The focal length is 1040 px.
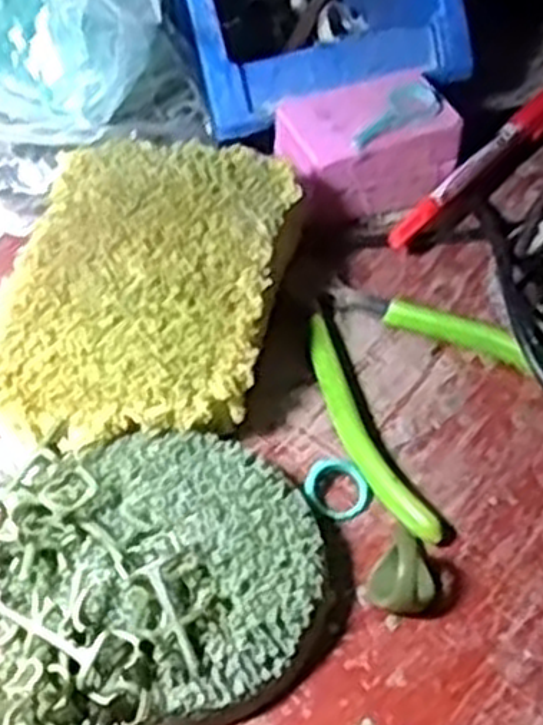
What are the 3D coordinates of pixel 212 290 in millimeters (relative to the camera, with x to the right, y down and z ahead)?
(-21, -25, 373)

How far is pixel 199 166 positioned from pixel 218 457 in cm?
12.5

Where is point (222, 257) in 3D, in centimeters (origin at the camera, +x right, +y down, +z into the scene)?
(-1.8, -3.7, 38.1)

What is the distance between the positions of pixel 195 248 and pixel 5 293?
0.232 ft

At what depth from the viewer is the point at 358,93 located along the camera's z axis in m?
0.46

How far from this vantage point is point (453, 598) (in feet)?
1.12

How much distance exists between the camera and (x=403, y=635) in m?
0.33

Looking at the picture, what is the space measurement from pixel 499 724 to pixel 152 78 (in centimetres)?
30.4

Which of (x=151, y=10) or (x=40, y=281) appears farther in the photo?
(x=151, y=10)

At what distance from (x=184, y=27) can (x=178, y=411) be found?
0.19 metres

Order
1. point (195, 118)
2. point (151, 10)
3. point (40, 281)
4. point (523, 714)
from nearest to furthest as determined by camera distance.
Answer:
point (523, 714), point (40, 281), point (151, 10), point (195, 118)

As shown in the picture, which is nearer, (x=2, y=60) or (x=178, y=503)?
(x=178, y=503)

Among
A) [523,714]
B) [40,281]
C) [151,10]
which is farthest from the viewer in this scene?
[151,10]

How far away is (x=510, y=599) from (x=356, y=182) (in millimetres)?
191

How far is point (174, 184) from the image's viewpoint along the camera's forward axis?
1.328 feet

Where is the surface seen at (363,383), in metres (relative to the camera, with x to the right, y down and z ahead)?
(0.035, 0.009, 0.406)

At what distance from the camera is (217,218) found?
39.3cm

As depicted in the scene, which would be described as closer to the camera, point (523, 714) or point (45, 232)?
point (523, 714)

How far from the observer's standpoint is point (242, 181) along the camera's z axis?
41.1cm

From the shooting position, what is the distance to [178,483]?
1.118 feet

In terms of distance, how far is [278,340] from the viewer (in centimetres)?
40.8

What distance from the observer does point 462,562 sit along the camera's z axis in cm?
35.0

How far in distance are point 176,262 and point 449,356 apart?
0.11 meters
